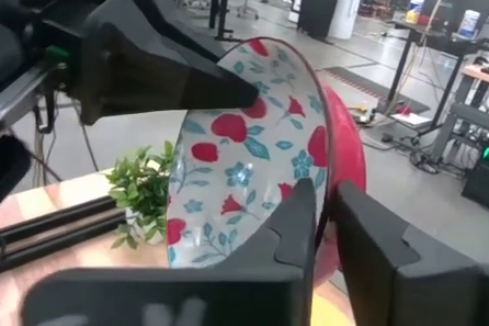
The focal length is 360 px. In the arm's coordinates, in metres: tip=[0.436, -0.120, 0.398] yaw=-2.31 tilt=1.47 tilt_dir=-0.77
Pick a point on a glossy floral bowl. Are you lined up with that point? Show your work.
Glossy floral bowl: pixel (252, 148)
Where the gripper would land if it went straight down: (323, 191)
Error right in the image ≈ -0.023 m
Error up in the image ≈ 0.063 m
Image right, in the arm's axes = (cos(yaw), sin(yaw)) = (cos(-2.31), sin(-2.31)) = (-0.674, -0.739)
Image up, in the arm's axes = (-sin(yaw), cos(yaw)) = (0.739, -0.674)
Move = error right * image right + error up * image up = -0.023 * (-0.674, -0.739) + 0.063 * (0.739, -0.674) = (0.062, -0.025) m
New position = tip + move = (0.436, -0.120) + (0.062, -0.025) = (0.498, -0.145) m
Distance to move = sqrt(0.062^2 + (-0.025)^2) = 0.067 m
Lined up (within 0.02 m)? 0.067 >= 0.02, so no
